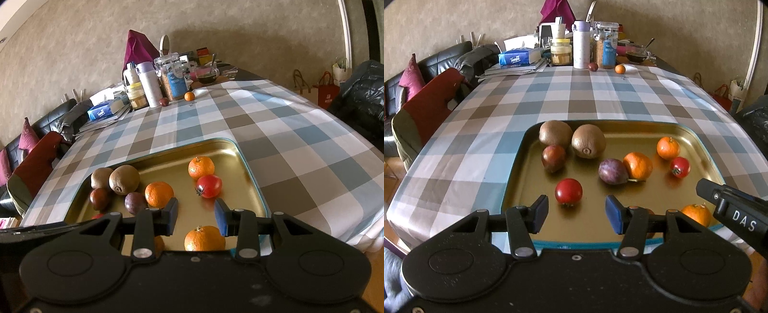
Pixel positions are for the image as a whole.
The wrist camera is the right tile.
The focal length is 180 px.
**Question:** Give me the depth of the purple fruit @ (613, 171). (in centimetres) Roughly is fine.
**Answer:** 23 cm

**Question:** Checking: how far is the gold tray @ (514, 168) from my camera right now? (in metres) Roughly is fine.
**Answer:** 0.23 m

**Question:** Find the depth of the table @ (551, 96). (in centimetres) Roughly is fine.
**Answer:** 45 cm

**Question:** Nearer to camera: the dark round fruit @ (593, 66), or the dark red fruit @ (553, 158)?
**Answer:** the dark red fruit

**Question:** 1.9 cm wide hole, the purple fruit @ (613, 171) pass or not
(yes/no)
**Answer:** no

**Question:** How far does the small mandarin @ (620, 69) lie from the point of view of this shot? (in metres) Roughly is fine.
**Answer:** 0.58 m

